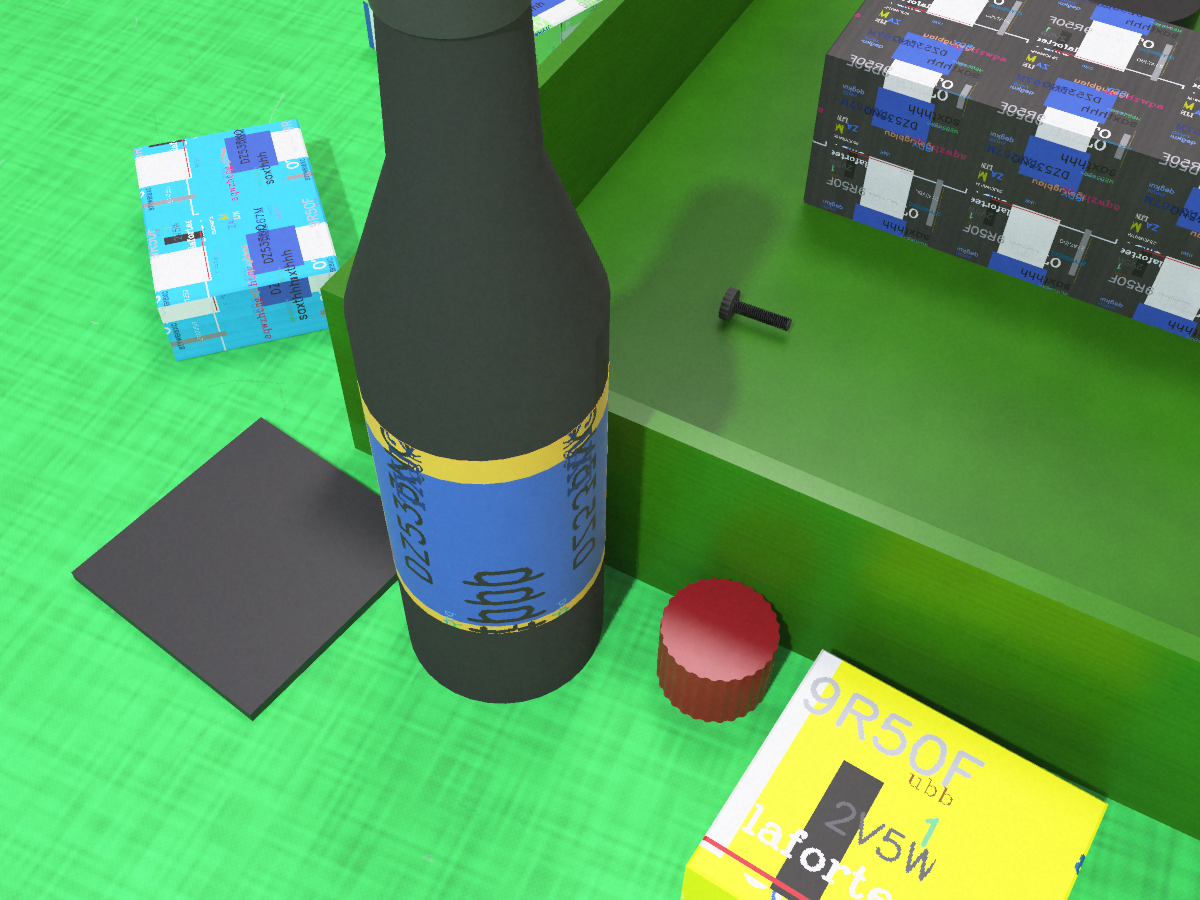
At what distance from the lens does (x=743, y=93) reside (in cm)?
56.4

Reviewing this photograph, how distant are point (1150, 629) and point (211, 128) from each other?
0.419 m

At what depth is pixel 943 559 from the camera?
32.9cm

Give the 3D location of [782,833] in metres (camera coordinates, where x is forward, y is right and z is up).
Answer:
(0.329, 0.046, -0.097)

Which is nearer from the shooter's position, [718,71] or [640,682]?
[640,682]

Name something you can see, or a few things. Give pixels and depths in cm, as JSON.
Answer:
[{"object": "box", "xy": [235, 238], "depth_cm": 46.6}, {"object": "bolt", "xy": [750, 311], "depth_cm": 47.1}]

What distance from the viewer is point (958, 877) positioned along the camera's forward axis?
32.3 centimetres

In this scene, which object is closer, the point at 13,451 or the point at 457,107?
the point at 457,107

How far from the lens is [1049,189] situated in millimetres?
458

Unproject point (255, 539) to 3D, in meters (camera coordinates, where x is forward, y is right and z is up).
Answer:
(0.414, -0.109, -0.028)

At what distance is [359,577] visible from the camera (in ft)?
1.331

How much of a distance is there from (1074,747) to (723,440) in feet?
0.422

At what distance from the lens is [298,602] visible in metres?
0.400

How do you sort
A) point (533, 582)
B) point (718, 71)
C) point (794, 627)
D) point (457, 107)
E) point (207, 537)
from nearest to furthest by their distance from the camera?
point (457, 107), point (533, 582), point (794, 627), point (207, 537), point (718, 71)

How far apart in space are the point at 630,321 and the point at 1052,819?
0.747ft

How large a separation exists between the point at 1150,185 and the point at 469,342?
278mm

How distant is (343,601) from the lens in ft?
1.313

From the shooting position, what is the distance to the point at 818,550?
35.3cm
